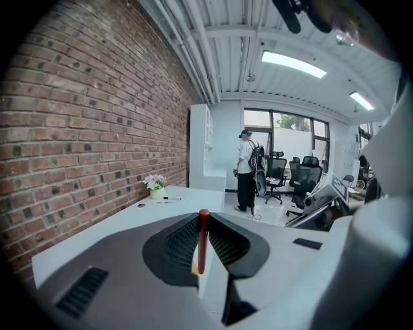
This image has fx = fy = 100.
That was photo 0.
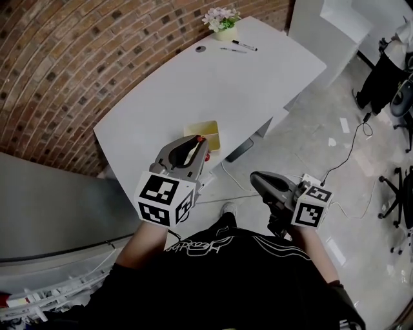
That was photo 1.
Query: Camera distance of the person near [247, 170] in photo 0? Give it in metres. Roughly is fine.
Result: Close to 1.6 meters.
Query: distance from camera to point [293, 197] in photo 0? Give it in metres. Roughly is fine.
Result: Looks like 1.7 meters.
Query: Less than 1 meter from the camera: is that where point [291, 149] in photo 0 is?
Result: Nope
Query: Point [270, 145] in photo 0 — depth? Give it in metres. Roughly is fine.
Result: Looks like 2.5 meters.
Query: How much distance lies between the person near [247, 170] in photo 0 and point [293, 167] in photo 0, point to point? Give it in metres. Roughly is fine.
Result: The distance is about 1.6 meters.
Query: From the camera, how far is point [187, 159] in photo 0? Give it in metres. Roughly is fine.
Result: 1.6 meters, roughly.
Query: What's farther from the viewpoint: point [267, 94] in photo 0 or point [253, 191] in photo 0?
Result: My answer is point [267, 94] in photo 0.
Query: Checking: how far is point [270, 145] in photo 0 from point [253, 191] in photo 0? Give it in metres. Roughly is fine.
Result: About 1.7 meters apart.
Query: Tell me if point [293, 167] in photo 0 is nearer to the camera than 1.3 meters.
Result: Nope
